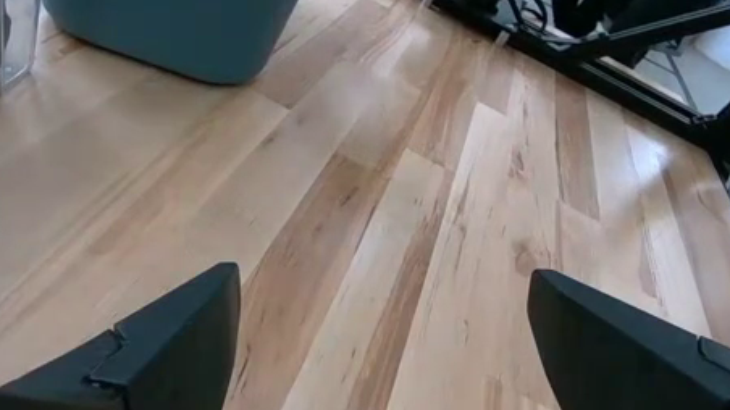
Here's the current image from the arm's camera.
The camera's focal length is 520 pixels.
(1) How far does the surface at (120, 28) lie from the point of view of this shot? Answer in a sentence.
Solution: Along the camera's viewing axis, the surface at (120, 28) is 34 centimeters out.
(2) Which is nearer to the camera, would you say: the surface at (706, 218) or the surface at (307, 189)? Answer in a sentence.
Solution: Weighing the surface at (706, 218) against the surface at (307, 189) for camera distance, the nearer is the surface at (307, 189).
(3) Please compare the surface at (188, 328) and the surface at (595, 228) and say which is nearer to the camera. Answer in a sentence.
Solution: The nearer to the camera, of the surface at (188, 328) and the surface at (595, 228), is the surface at (188, 328).
